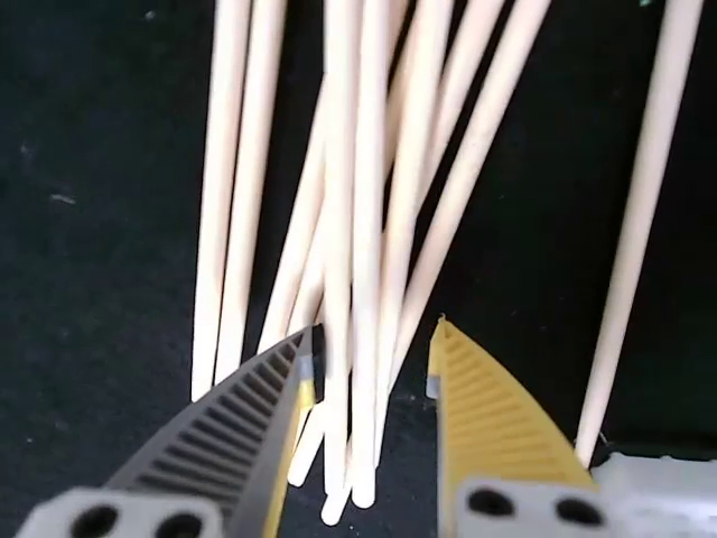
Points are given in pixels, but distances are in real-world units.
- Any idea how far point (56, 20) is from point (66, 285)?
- 6 cm
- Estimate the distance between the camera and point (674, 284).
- 12 cm
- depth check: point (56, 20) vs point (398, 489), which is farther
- point (398, 489)
